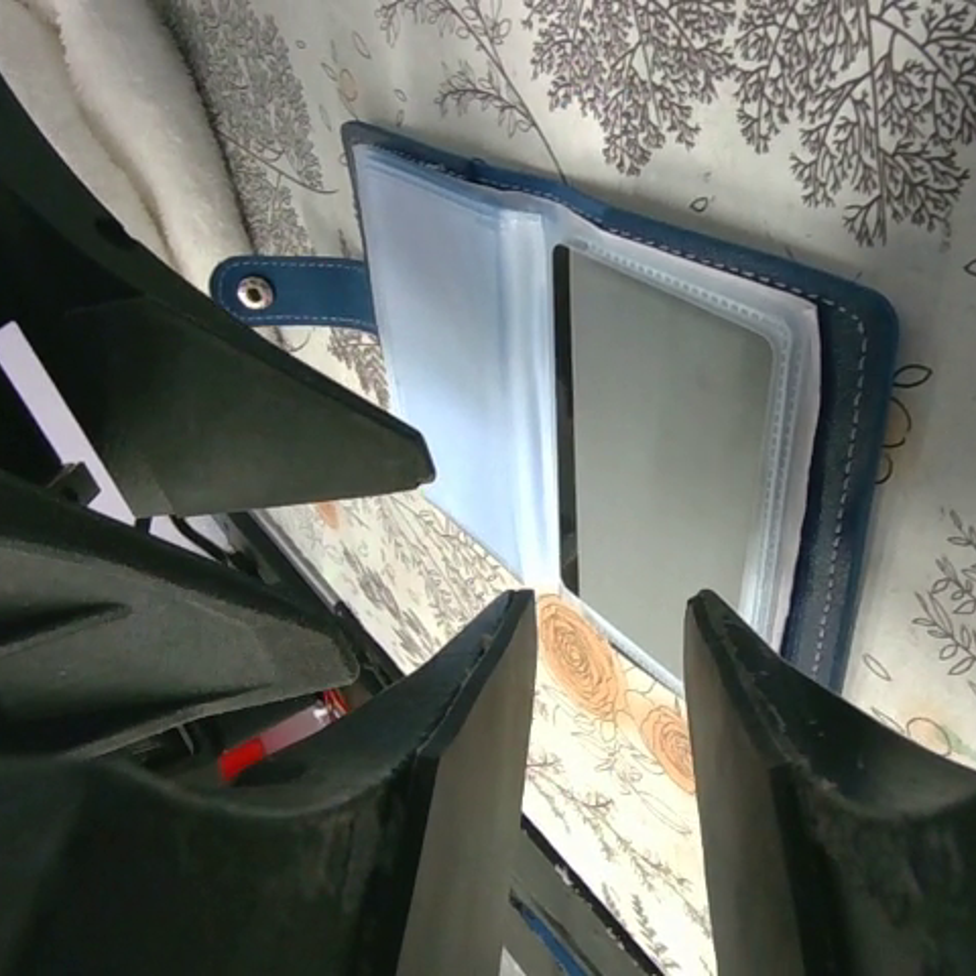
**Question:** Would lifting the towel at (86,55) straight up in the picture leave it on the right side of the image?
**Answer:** no

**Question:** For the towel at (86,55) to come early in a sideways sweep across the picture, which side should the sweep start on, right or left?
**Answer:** left

